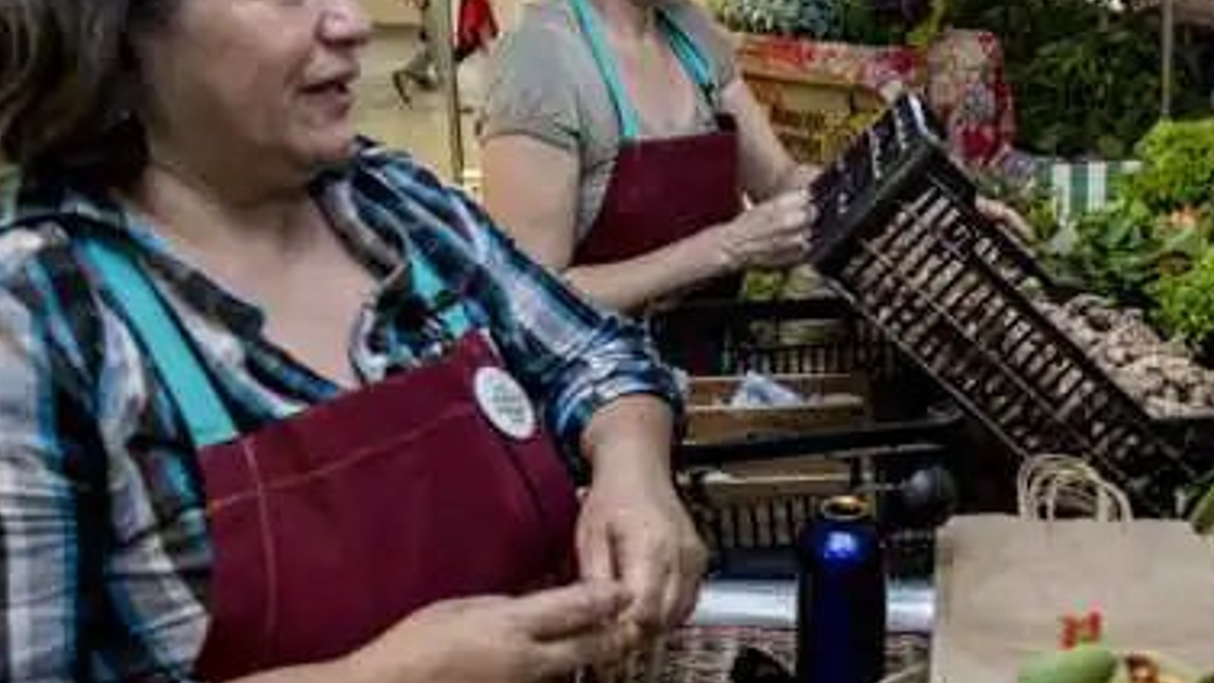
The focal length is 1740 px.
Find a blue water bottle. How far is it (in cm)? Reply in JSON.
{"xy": [842, 604], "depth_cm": 149.1}
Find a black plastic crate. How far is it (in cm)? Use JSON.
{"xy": [990, 317], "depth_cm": 178.4}
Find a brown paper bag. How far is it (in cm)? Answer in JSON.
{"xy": [1070, 581], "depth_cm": 144.1}
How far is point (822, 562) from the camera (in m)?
1.491
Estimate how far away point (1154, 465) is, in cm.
180.6
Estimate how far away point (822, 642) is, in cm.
150.7
